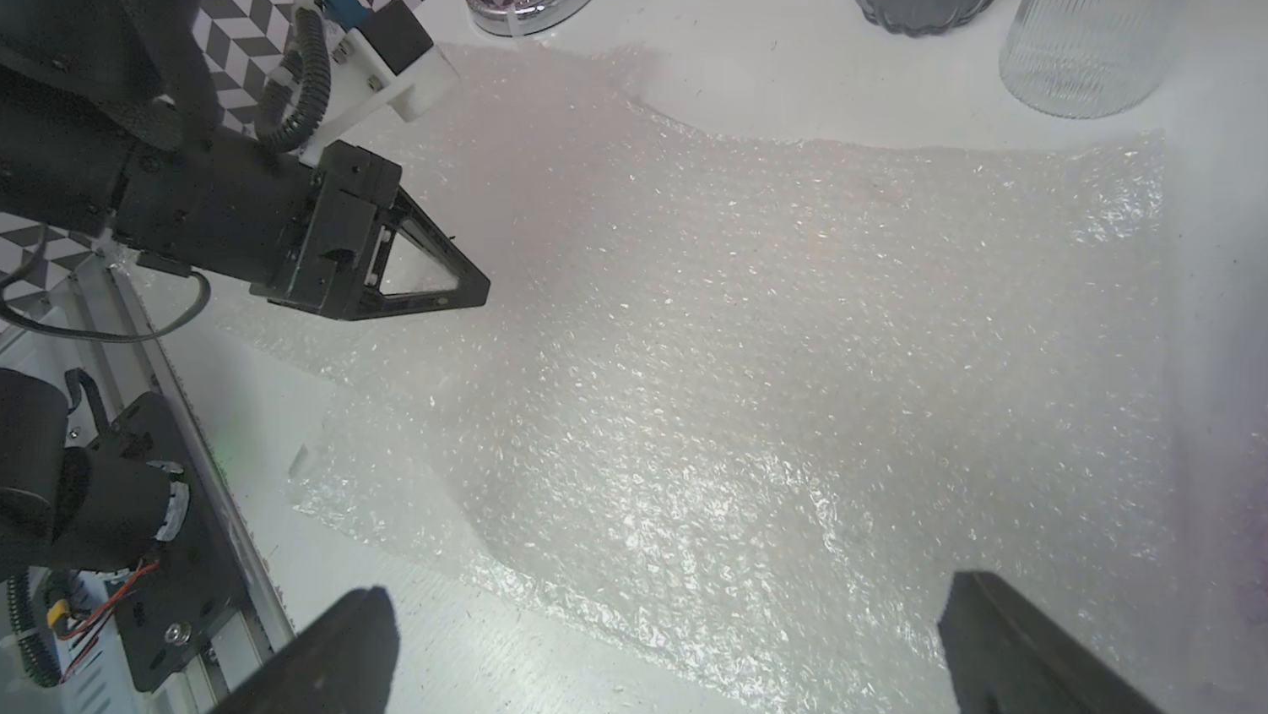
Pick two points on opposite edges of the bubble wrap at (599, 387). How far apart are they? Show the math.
Physical size ≈ 57.0 cm
Edges: (224, 329), (1171, 477)
Apparent size = √((1171 − 224)² + (477 − 329)²) = 958 px
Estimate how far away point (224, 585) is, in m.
0.325
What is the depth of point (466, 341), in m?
0.368
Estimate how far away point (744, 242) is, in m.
0.352
